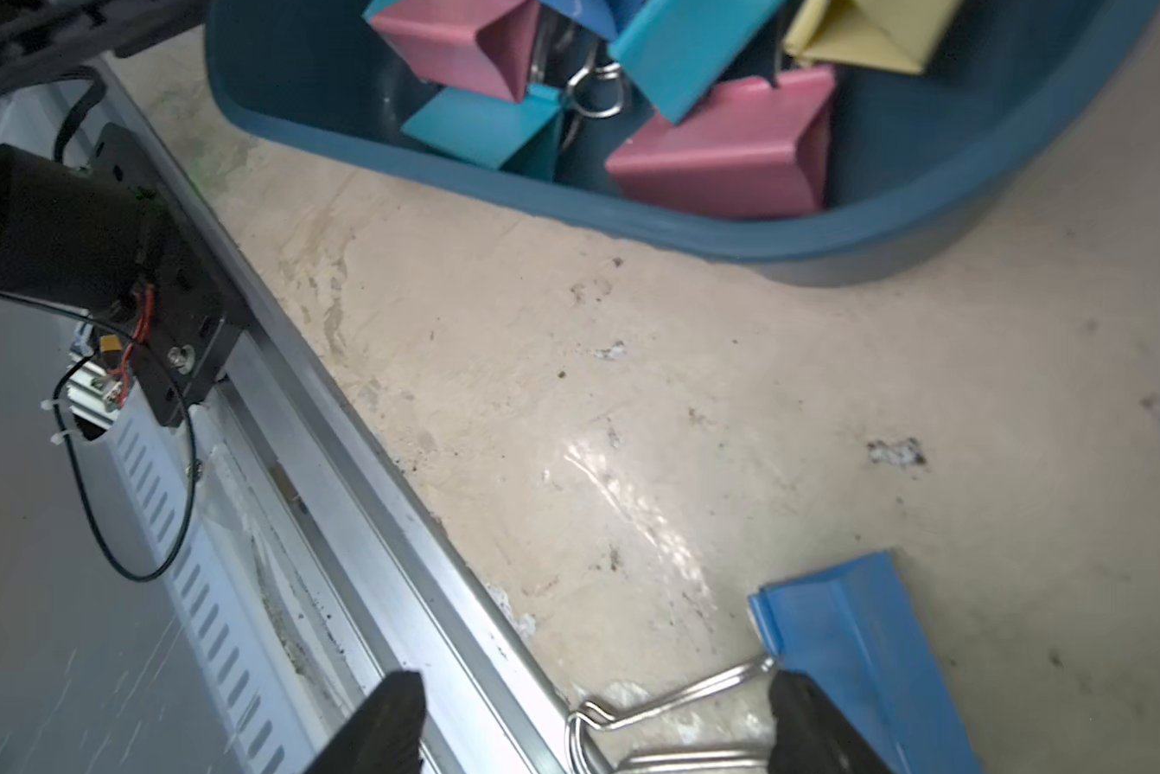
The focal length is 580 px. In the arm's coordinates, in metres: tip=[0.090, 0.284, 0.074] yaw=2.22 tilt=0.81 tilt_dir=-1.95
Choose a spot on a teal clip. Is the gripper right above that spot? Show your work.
Teal clip: pixel (504, 137)
Where the gripper would land: (718, 638)
Offset right in the picture ≈ -0.054 m
Offset up in the picture ≈ 0.135 m
Picture right, in the arm's axes = (cos(yaw), sin(yaw)) = (cos(2.22), sin(2.22)) = (-0.605, 0.797)
Picture up, in the arm's axes = (-sin(yaw), cos(yaw)) = (-0.797, -0.605)
Move = offset right × picture right + offset up × picture up = -0.054 × (-0.605, 0.797) + 0.135 × (-0.797, -0.605) = (-0.075, -0.125) m
Goal = tip + move = (0.090, 0.284) + (-0.075, -0.125) = (0.015, 0.159) m
Length of the move = √((-0.075)² + (-0.125)²) = 0.146 m
Lined up (within 0.02 m)? 0.146 ≥ 0.02, so no
